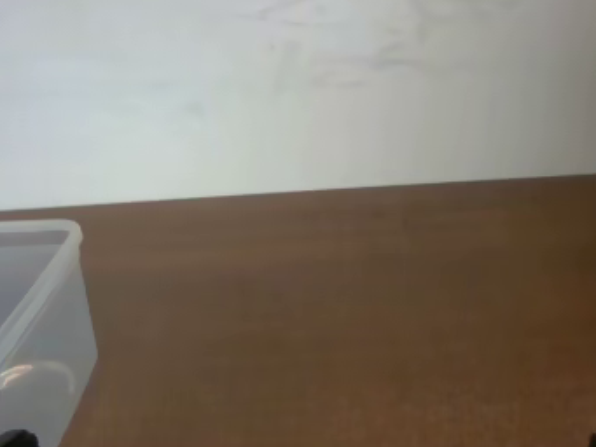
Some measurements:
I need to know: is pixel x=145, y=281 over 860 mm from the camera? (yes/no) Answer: no
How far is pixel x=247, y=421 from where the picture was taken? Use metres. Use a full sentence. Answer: From the lens, pixel x=247, y=421 is about 0.329 m away.
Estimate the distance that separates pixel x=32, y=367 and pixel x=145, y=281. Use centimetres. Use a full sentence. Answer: The vector from pixel x=32, y=367 to pixel x=145, y=281 has a length of 19.9 cm.
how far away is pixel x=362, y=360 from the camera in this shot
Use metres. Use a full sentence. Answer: Measured from the camera, pixel x=362, y=360 is 0.374 m away.
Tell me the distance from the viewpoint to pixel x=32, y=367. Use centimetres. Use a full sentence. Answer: The range from the camera to pixel x=32, y=367 is 28.1 cm.
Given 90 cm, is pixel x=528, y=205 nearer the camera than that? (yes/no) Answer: yes
